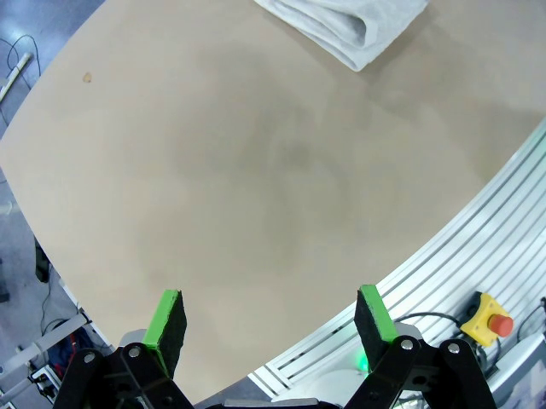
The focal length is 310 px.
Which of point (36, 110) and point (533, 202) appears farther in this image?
point (533, 202)

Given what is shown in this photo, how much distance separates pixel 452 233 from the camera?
1.588ft

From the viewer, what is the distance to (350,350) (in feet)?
1.703

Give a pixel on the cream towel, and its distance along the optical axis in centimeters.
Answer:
[345,25], 34.4 centimeters

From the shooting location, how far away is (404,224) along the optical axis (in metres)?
0.361

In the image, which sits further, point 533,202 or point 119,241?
point 533,202

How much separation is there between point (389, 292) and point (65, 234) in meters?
0.549

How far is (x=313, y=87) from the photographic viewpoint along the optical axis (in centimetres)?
35.7

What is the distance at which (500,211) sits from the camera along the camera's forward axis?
1.544ft

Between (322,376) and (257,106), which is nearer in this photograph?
(257,106)

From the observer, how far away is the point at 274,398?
0.548m

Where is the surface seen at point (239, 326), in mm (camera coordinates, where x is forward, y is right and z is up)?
(393, -44, -157)

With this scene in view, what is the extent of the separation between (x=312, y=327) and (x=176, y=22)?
1.500 ft

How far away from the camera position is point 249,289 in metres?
0.387

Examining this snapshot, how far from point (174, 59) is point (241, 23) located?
10.2 centimetres

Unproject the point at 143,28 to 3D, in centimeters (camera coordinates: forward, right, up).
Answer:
(37.0, -18.7, 26.3)

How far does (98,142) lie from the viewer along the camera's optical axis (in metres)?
0.391

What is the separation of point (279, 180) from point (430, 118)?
0.209 m
